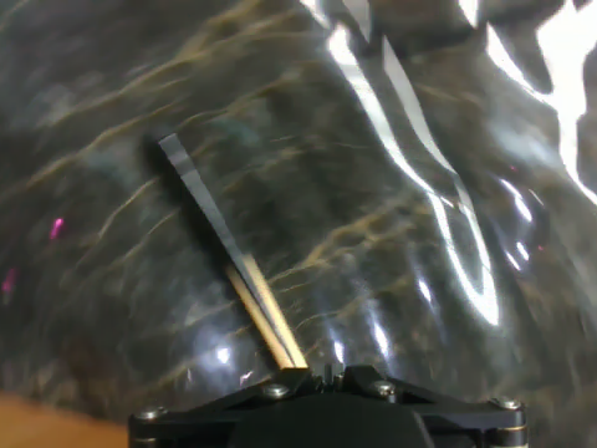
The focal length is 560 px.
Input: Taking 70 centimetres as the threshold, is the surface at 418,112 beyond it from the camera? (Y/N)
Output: N
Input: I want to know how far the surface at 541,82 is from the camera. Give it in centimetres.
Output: Somewhere near 35.1 centimetres.
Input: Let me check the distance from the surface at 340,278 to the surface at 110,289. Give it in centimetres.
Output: About 14.3 centimetres apart.
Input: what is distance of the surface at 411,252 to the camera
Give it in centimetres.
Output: Looks like 36.2 centimetres.
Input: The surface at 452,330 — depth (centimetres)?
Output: About 37.0 centimetres.
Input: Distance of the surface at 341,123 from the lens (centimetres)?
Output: 35.0 centimetres from the camera.
